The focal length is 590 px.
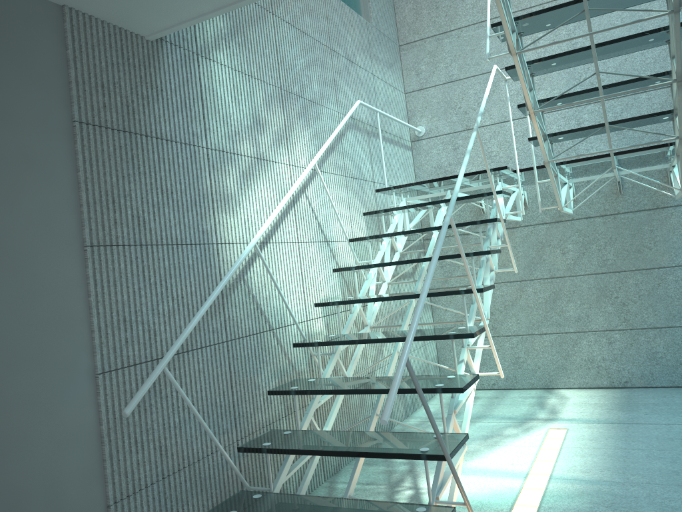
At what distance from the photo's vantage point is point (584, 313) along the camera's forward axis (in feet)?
13.9

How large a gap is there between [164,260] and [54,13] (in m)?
0.89

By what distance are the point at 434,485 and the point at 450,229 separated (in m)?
1.47

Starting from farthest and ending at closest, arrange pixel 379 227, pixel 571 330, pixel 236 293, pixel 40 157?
1. pixel 571 330
2. pixel 379 227
3. pixel 236 293
4. pixel 40 157

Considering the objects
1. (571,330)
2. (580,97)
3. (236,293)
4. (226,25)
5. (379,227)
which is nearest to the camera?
(236,293)

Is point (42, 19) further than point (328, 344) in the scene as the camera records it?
No

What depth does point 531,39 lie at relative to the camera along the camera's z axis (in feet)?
14.5

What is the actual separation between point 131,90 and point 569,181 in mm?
2927

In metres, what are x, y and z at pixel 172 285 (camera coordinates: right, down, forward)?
(-0.63, 0.19, 2.19)

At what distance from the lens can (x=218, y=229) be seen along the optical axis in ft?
8.09

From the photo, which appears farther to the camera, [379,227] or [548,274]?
[548,274]

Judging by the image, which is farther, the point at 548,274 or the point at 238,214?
the point at 548,274

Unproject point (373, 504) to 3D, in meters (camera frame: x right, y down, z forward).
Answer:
(0.11, 0.88, 1.94)

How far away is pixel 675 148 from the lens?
10.7 feet

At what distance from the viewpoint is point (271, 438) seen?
230 cm

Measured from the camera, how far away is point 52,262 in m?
1.77

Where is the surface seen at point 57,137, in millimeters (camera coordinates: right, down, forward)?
(-884, -305, 1842)

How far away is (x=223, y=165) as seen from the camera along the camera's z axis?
256 cm

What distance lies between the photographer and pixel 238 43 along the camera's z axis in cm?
279

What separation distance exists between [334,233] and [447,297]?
1.63 metres

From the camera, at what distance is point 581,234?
4246 millimetres

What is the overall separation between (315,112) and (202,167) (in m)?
1.13

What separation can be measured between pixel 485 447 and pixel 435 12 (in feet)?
10.9
